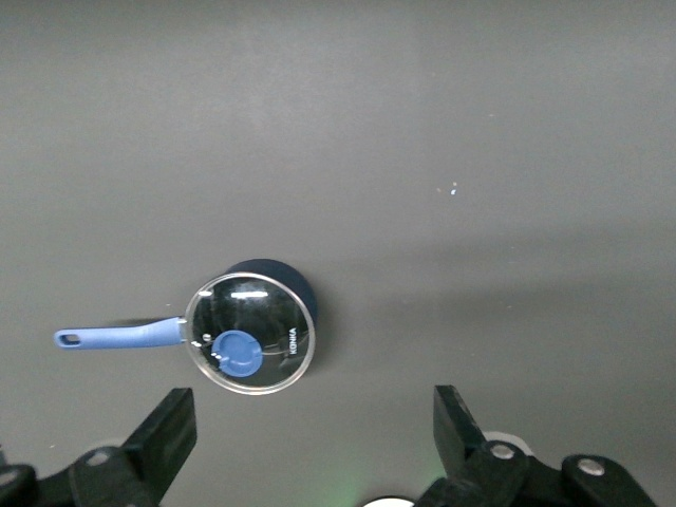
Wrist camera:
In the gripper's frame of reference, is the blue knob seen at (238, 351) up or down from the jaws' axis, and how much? Down: 7.3 cm.
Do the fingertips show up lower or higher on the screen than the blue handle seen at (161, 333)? Lower.
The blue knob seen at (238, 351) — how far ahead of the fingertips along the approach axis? Around 30.6 cm.
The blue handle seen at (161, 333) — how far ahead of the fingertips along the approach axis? Around 37.7 cm.
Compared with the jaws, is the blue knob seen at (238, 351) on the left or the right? Left.
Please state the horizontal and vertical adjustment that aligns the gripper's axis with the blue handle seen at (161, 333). Left: 23.2 cm, down: 7.2 cm.
